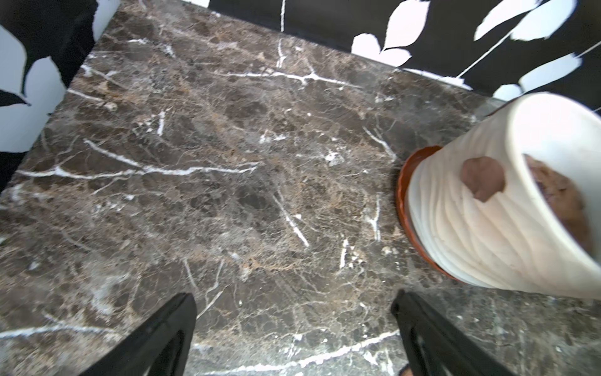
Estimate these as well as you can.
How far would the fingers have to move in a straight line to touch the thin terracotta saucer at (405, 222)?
28.3 cm.
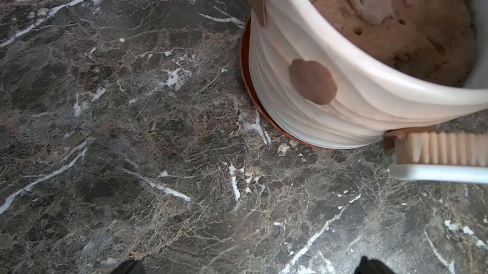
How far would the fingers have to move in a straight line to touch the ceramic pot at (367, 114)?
10.9 cm.
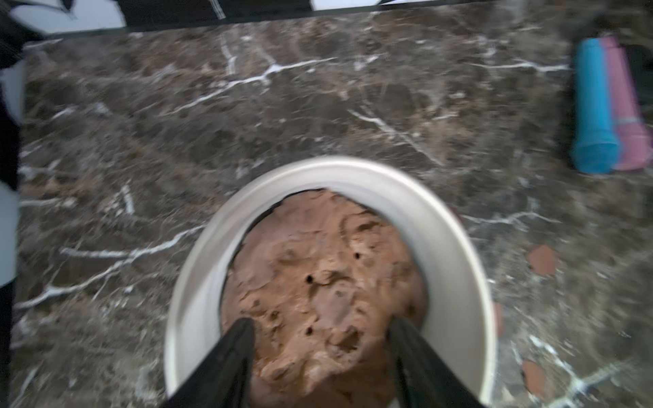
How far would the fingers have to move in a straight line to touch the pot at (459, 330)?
13.4 cm.
